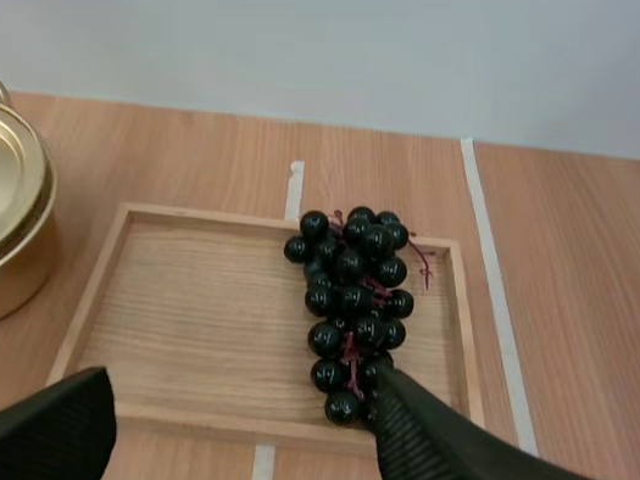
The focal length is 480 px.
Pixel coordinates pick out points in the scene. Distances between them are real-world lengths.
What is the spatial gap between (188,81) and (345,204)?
0.19 m

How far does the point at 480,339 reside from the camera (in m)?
0.34

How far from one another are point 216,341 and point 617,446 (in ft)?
0.88

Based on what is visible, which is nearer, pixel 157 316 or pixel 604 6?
pixel 157 316

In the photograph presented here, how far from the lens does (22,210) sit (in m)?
0.28

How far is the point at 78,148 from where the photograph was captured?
421 millimetres

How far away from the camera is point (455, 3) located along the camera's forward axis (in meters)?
0.38

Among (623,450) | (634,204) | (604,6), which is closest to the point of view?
(623,450)

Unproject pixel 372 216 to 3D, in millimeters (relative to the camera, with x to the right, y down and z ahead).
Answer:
(37, -16, 338)

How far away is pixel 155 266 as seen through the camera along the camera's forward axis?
1.124 ft

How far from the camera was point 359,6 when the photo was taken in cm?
38.0

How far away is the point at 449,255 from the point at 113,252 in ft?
0.81

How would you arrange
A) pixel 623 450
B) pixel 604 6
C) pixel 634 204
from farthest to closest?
1. pixel 634 204
2. pixel 604 6
3. pixel 623 450

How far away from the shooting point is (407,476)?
3.49 inches

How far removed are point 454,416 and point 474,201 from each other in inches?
14.28

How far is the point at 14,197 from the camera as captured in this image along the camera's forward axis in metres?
0.29

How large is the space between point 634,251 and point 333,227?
26.3cm

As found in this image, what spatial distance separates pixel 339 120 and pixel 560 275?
24.1 cm

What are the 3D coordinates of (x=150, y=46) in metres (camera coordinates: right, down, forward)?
(-0.149, -0.169, 0.415)

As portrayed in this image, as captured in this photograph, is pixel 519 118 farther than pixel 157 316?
Yes

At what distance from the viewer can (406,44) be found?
403 mm

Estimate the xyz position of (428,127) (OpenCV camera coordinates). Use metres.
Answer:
(0.105, -0.109, 0.469)

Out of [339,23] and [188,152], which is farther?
[188,152]
